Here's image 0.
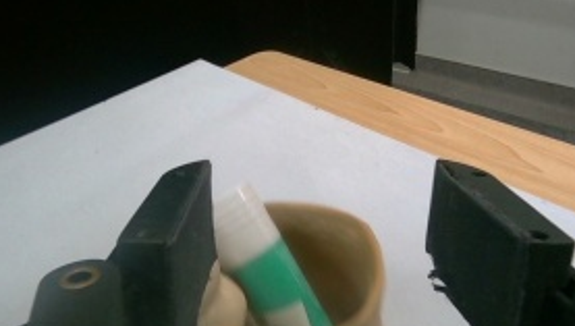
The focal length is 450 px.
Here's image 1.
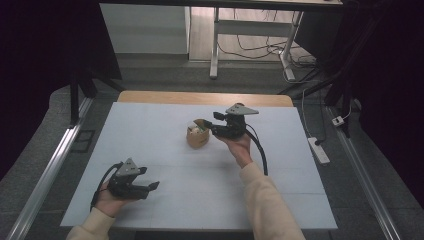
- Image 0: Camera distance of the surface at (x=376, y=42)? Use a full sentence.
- Relative to the camera, the surface at (x=376, y=42) sits at a depth of 122.5 cm.
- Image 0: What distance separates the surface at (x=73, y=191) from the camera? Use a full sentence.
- From the lens, the surface at (x=73, y=191) is about 34.6 cm away.
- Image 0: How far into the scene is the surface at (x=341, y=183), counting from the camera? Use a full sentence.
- The surface at (x=341, y=183) lies at roughly 31.5 cm from the camera.
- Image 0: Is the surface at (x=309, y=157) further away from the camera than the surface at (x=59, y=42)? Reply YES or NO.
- NO
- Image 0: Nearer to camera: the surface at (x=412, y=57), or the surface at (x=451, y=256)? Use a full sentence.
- From the camera's viewpoint, the closer of the surface at (x=412, y=57) and the surface at (x=451, y=256) is the surface at (x=451, y=256).
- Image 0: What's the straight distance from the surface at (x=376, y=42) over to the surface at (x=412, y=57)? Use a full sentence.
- Measured point to point, the surface at (x=376, y=42) and the surface at (x=412, y=57) are 65.8 cm apart.
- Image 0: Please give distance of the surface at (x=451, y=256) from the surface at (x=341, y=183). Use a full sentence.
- A string stretched from the surface at (x=451, y=256) to the surface at (x=341, y=183) would measure 22.2 cm.
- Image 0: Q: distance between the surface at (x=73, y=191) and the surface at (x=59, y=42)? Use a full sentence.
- As the crow flies, the surface at (x=73, y=191) to the surface at (x=59, y=42) is 36.5 cm.
